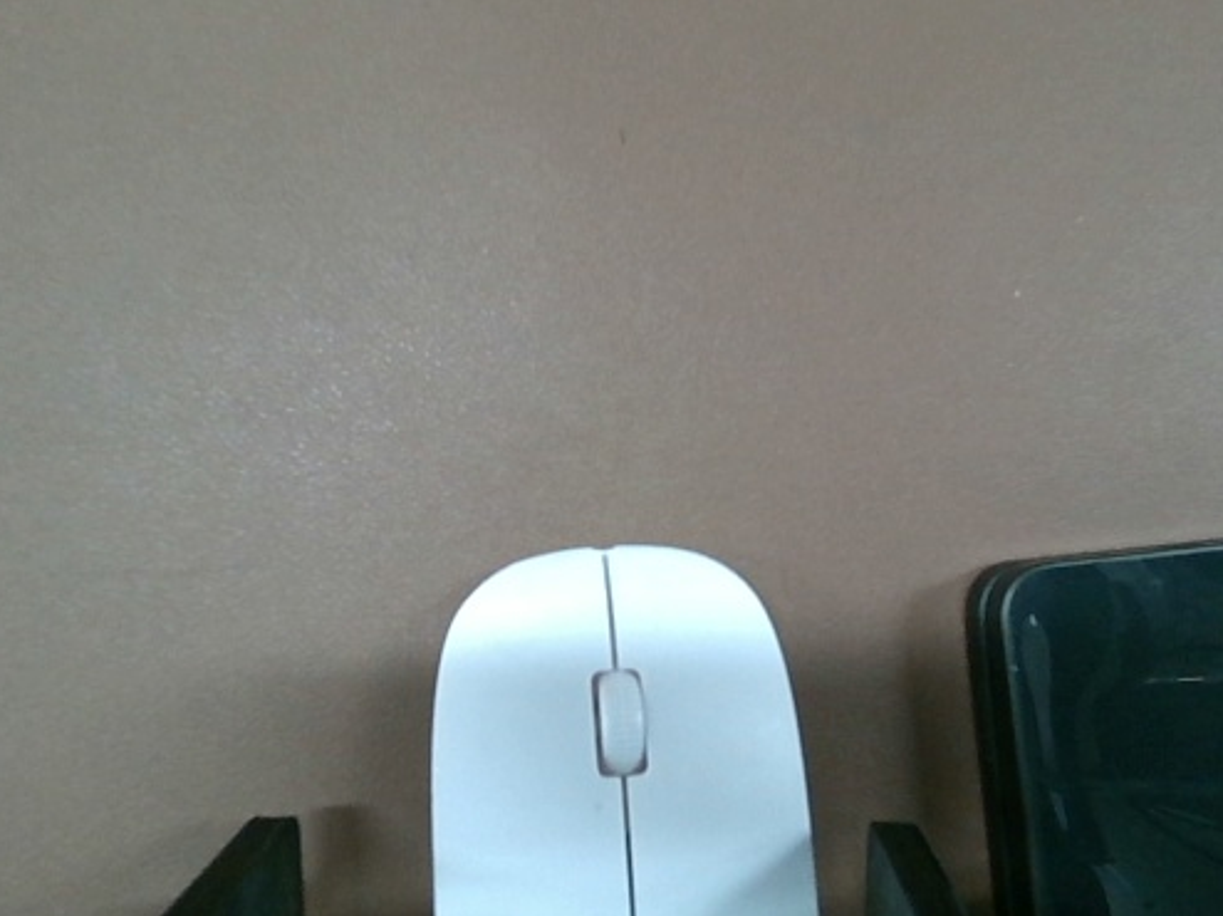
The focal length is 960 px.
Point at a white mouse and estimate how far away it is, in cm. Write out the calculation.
Location: (630, 914)
Opposite edges: (435, 811), (806, 803)
Apparent size = sqrt((806 - 435)**2 + (811 - 803)**2) = 371 px
True size ~ 5.7 cm
Distance from the camera = focal length * true size / apparent size = 960 * 5.7 / 371 = 14.7 cm
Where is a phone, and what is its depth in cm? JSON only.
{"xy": [1201, 815], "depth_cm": 16.2}
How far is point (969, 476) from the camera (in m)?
0.178
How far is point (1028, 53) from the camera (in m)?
0.186
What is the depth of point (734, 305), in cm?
17.6
